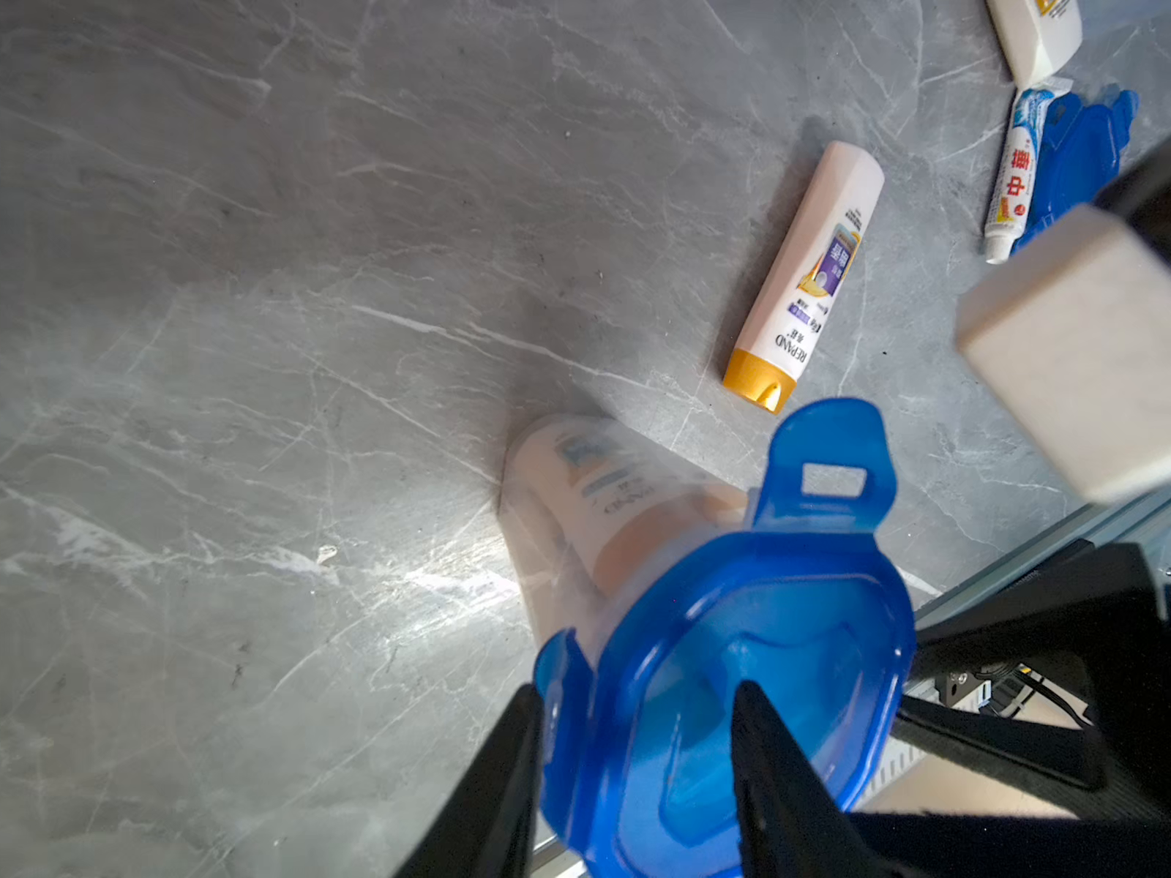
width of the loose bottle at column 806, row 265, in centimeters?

It's about 3.5 centimeters across.

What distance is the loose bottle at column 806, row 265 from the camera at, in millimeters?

Its depth is about 227 millimeters.

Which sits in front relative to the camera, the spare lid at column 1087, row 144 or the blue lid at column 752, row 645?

The blue lid, it seems.

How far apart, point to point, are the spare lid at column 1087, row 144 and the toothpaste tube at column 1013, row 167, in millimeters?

My estimate is 75 millimeters.

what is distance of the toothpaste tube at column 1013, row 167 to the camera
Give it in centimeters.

Depth: 29.1 centimeters.

